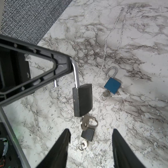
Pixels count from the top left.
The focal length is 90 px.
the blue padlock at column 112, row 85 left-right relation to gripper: right
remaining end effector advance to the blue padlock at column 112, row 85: 7 inches
